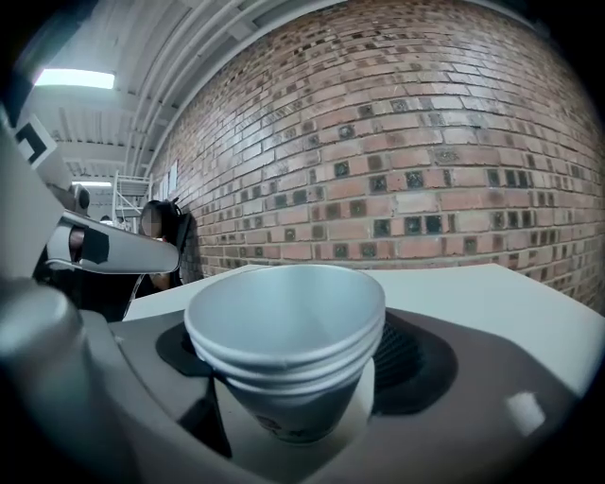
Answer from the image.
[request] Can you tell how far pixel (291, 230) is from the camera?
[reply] Approx. 18.0 inches.
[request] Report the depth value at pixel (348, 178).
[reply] Approx. 14.2 inches.
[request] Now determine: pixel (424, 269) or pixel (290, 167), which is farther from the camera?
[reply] Pixel (290, 167).
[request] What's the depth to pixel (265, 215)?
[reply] Approx. 19.8 inches.
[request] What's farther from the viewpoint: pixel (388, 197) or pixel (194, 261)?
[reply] Pixel (194, 261).
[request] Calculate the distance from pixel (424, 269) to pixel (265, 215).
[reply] Approx. 20.0 inches.
